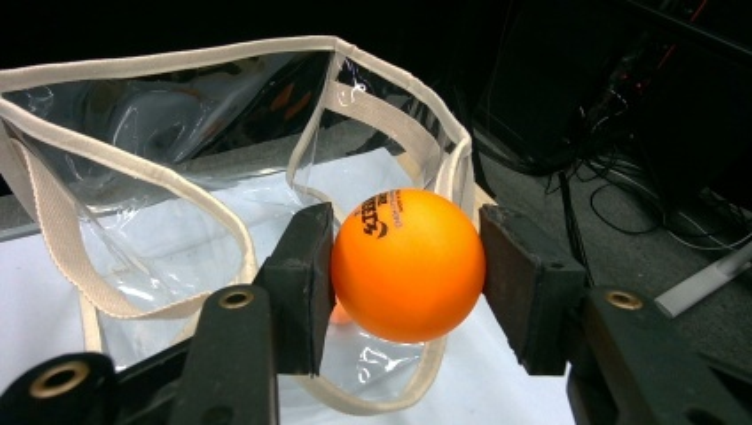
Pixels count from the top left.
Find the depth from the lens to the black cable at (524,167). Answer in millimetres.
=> about 1574 millimeters
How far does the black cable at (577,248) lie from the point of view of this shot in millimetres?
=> about 1320 millimeters
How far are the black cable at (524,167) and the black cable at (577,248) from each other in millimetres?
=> about 410 millimeters
